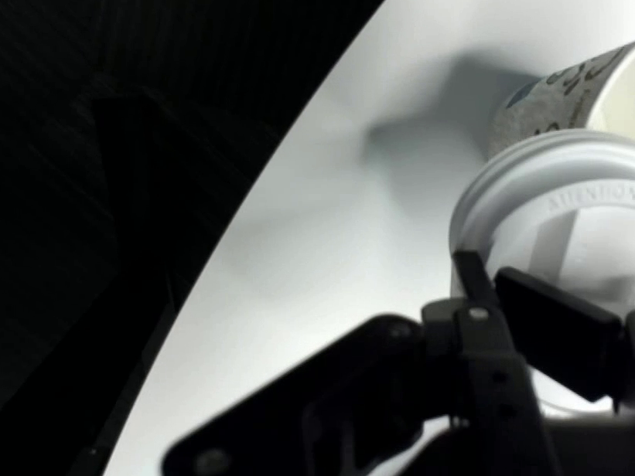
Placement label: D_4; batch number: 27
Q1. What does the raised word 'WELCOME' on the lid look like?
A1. It reads 'ATTENTION', not 'WELCOME'.

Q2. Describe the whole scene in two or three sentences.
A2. A black gripper reaches in from the bottom of the view, over a pale surface with a curved edge. On the right are a cup with a plastic cover and a patterned paper cup beside it. The area past the edge of the surface is very dark.

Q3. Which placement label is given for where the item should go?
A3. The placement label is D_4.

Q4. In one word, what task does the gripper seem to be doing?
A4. Grasping

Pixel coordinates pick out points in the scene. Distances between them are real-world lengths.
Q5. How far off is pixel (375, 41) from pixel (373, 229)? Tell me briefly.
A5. 3.3 inches or so.

